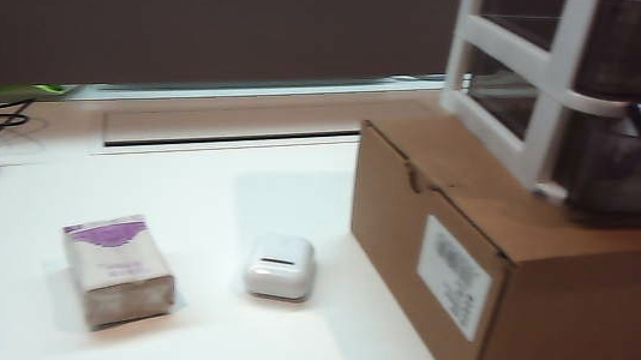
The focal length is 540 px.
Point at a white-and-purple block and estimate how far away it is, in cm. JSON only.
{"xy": [115, 269], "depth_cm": 31.9}
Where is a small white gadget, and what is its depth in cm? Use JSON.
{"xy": [280, 267], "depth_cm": 33.4}
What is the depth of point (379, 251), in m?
0.362
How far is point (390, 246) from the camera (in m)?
0.344
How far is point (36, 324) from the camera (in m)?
0.318
